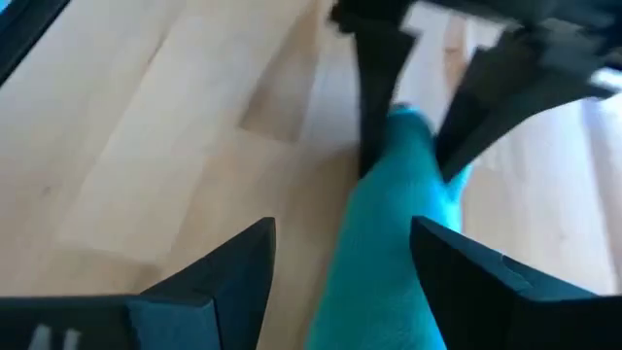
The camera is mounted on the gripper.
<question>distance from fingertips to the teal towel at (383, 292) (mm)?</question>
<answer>25 millimetres.</answer>
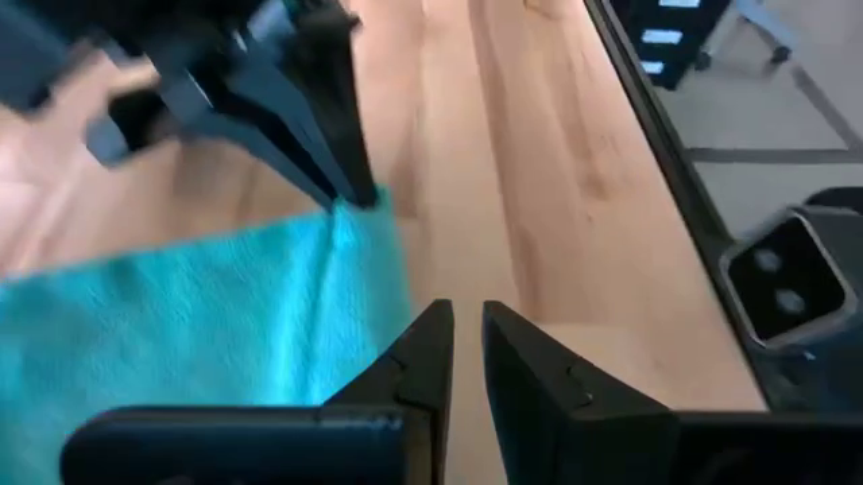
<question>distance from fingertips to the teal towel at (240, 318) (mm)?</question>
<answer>116 millimetres.</answer>
